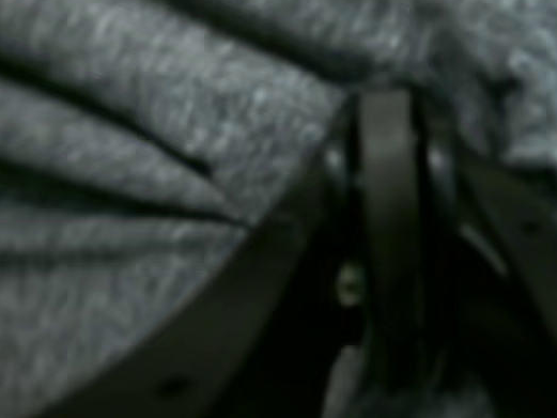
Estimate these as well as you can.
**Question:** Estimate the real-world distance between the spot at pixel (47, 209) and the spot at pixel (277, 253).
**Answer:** I'd say 7cm.

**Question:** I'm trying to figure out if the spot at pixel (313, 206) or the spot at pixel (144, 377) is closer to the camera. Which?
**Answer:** Looks like the spot at pixel (144, 377).

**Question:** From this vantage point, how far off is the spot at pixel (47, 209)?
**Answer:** 14cm, roughly.

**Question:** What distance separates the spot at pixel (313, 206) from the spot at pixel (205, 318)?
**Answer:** It comes to 3cm.

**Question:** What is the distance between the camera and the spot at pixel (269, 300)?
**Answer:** Roughly 7cm.

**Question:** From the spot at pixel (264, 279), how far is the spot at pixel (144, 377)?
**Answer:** roughly 2cm

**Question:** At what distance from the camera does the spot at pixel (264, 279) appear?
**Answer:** Roughly 8cm.

